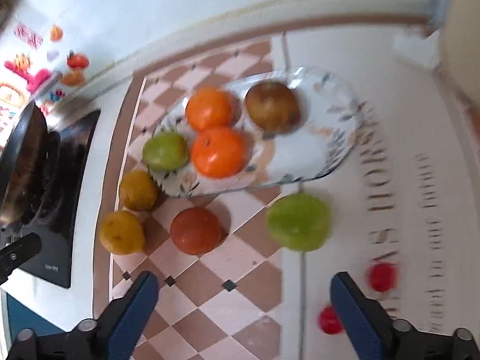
Operator: Determine the physical width of the dark red-orange fruit at [196, 230].
A. 0.137 m
B. 0.058 m
C. 0.089 m
Robot: B. 0.058 m
Operator: Order the green apple and the brownish fruit at [272, 106] by distance to the camera: which is closest?
A. the brownish fruit
B. the green apple
Robot: A. the brownish fruit
Operator: Distance of the mat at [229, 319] from the lens?
A. 0.266 m
B. 0.075 m
C. 0.040 m
D. 0.141 m
Robot: A. 0.266 m
